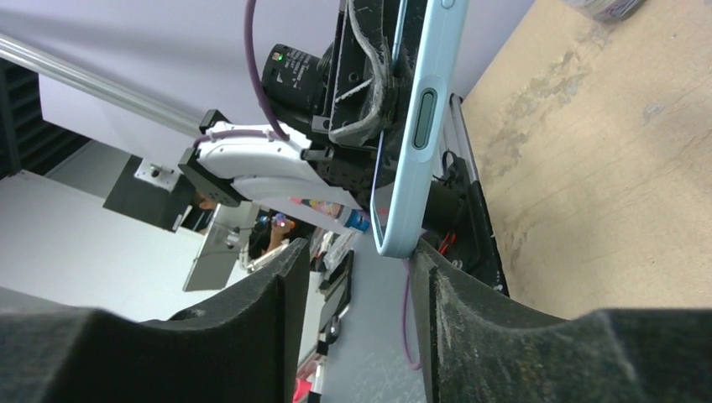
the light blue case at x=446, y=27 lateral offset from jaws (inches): right by 1
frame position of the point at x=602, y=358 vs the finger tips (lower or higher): lower
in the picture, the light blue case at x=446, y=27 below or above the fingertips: above
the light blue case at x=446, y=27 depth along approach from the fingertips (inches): 1
